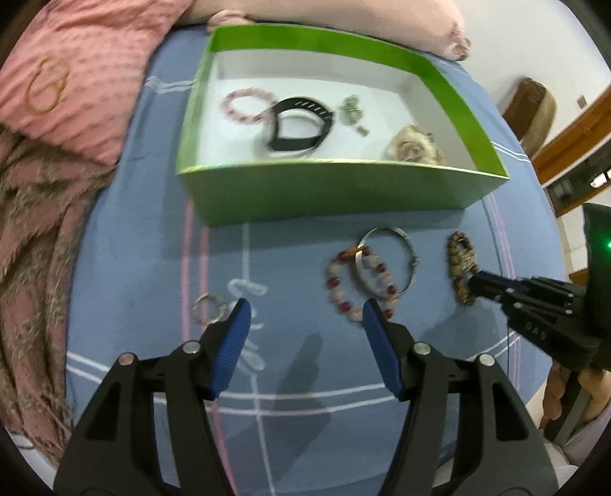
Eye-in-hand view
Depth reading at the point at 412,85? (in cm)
It's about 26.2 cm away.
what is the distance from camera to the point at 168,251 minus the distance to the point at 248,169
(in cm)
About 4.5 cm.
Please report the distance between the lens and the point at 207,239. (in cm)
Maybe 16.5 cm.
